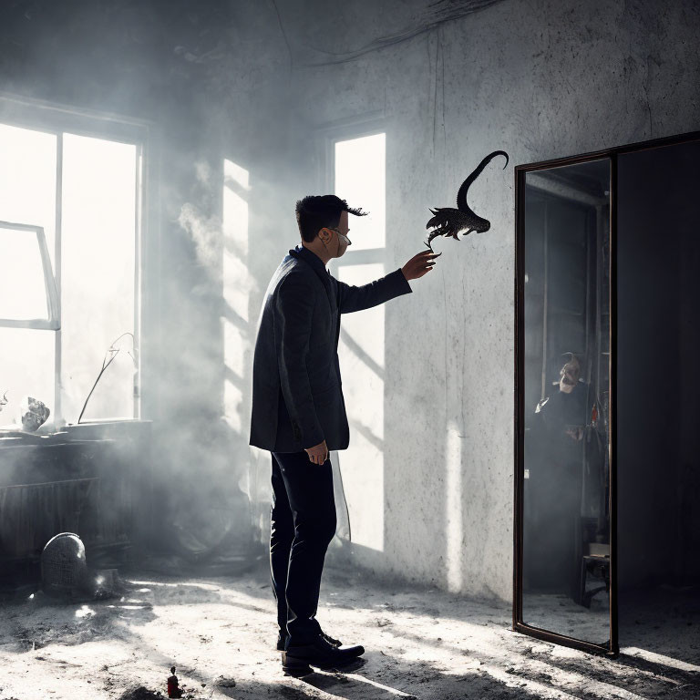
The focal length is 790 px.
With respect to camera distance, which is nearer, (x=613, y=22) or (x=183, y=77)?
(x=613, y=22)

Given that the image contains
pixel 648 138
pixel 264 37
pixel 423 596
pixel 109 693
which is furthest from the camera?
pixel 264 37

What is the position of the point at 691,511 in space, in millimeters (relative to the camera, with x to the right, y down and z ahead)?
(1379, 654, 3195)

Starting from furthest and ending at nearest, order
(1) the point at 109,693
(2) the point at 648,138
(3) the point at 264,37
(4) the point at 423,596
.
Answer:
(3) the point at 264,37, (4) the point at 423,596, (2) the point at 648,138, (1) the point at 109,693

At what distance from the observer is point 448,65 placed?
4.06m

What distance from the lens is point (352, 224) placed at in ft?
15.0

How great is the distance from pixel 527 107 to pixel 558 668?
2.48 metres

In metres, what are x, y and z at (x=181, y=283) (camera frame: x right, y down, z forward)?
(-1.04, -0.41, 4.88)

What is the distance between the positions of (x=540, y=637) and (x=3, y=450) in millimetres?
2809

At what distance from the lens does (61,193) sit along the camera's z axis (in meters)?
4.54

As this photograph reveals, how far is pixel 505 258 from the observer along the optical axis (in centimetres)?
384

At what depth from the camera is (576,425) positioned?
10.7 feet

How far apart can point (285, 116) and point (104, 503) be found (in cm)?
254

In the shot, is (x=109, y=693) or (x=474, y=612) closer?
(x=109, y=693)

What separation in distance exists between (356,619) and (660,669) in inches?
52.5

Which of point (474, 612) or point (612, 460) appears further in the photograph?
point (474, 612)

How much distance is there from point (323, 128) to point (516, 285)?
1824mm

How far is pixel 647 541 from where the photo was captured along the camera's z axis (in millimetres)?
3217

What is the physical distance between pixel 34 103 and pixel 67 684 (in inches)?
123

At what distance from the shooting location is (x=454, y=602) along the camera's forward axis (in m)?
3.89

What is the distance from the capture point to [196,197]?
192 inches

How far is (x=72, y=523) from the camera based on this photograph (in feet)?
14.3

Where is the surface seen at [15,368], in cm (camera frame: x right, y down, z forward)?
(-184, 10, 435)
